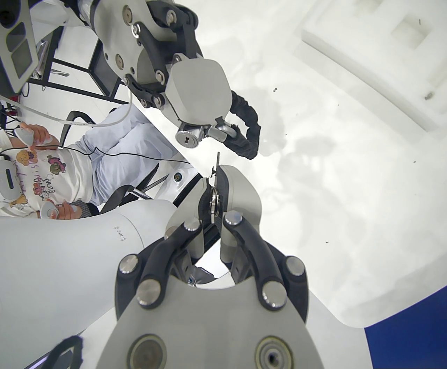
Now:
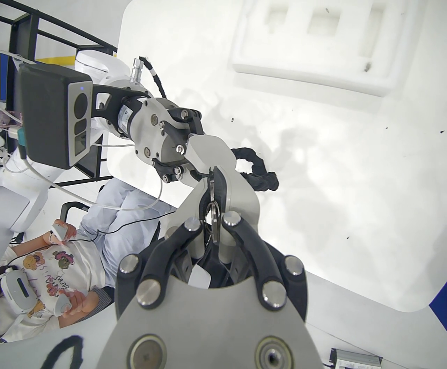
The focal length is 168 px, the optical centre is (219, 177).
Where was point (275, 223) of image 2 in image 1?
[269, 204]
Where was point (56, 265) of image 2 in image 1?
[48, 168]
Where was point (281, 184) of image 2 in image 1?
[293, 172]
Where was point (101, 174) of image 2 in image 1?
[116, 96]
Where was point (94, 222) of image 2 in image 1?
[97, 140]
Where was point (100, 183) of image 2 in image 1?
[112, 105]
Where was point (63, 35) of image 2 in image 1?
out of view
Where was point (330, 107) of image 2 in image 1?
[375, 118]
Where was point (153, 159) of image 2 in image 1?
moved
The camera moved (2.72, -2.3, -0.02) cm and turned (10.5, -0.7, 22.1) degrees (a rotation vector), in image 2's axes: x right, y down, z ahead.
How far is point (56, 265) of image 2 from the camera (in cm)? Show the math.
Same point in image 1: (48, 168)
Lens distortion: too large to triangulate
Estimated depth ≈ 66.9 cm
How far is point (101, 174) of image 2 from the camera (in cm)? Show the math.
Same point in image 1: (116, 96)
Lens distortion: small
Without the rotation = (116, 96) rotated by (-10.5, 0.7, -22.1) degrees = (107, 172)
Disparity in x = 107 - 101 = 6 px, too small to triangulate
Estimated depth ≈ 160.8 cm
